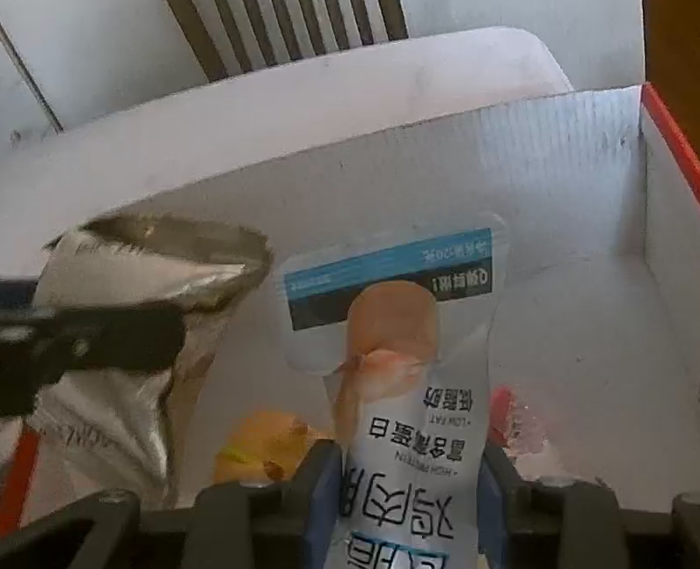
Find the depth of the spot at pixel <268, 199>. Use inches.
about 12.2 in
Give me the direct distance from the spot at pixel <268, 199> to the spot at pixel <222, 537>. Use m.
about 0.240 m
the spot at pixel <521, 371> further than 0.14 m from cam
yes
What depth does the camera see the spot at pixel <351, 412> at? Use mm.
about 140 mm
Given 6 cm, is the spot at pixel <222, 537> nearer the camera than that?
no
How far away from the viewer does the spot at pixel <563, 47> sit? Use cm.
about 121.8 cm
